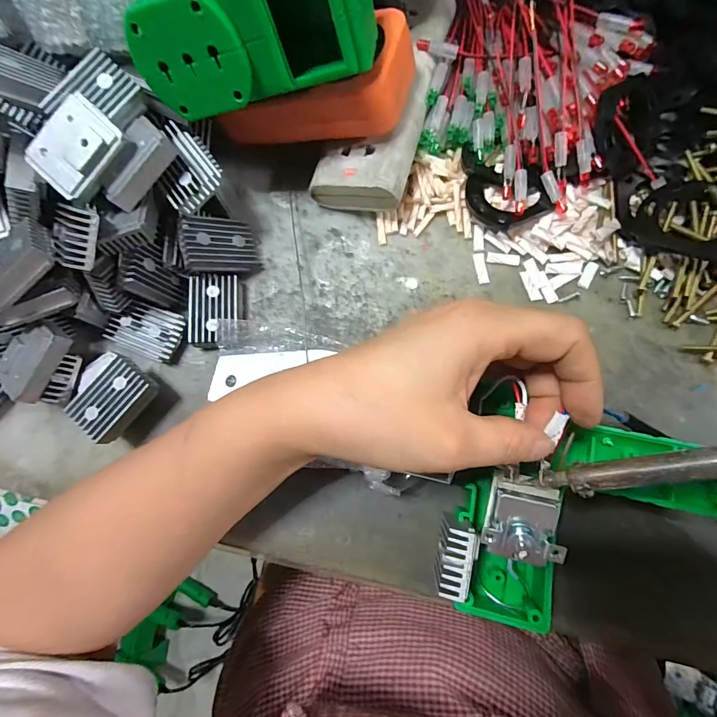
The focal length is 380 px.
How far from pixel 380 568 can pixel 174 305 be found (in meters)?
0.215

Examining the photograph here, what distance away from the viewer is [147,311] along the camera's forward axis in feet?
0.849

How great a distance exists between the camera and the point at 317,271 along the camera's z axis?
0.866ft

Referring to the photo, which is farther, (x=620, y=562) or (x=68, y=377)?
(x=68, y=377)

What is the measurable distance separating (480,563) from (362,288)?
0.181 meters

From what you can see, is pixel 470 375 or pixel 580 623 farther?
pixel 580 623

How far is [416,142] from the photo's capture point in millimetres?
246

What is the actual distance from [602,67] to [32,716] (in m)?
0.428

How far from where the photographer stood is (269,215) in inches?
10.85

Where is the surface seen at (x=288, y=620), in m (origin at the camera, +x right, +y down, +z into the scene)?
(-0.062, 0.234, 0.342)

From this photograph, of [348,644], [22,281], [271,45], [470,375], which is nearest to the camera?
[470,375]

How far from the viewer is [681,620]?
0.683 feet

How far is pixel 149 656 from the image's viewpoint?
0.873 meters

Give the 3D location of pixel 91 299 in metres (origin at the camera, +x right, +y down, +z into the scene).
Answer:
(-0.166, -0.036, 0.239)

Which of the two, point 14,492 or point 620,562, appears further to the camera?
point 14,492

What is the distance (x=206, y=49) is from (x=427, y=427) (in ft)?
0.674

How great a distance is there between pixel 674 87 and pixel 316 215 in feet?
0.783

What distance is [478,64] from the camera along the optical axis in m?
0.251

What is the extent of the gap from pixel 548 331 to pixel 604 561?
0.519 ft

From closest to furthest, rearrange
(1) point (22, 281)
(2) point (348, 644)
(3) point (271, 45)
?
(3) point (271, 45) → (1) point (22, 281) → (2) point (348, 644)

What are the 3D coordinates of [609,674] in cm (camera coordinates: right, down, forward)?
(20.2, 25.5, 30.9)

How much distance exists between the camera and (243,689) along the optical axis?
32.5 centimetres

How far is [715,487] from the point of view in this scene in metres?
0.194
